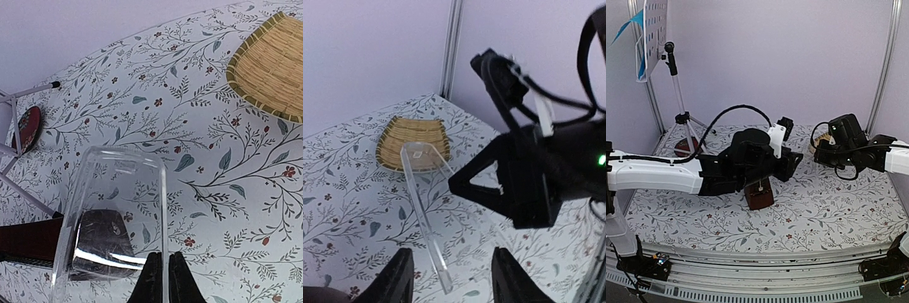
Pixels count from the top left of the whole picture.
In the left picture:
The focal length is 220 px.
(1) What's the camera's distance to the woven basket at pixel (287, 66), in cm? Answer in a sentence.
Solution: The woven basket at pixel (287, 66) sits 27.0 centimeters from the camera.
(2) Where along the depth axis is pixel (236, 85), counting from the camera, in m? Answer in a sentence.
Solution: From the lens, pixel (236, 85) is about 0.277 meters away.
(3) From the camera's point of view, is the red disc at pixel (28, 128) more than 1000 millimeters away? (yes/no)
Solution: No.
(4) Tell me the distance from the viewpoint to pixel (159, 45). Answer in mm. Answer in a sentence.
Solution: The range from the camera to pixel (159, 45) is 427 millimeters.
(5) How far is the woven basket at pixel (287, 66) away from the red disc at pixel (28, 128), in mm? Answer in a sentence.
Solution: In the real scene, the woven basket at pixel (287, 66) and the red disc at pixel (28, 128) are separated by 658 millimeters, point to point.
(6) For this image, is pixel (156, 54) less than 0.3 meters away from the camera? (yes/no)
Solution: No.
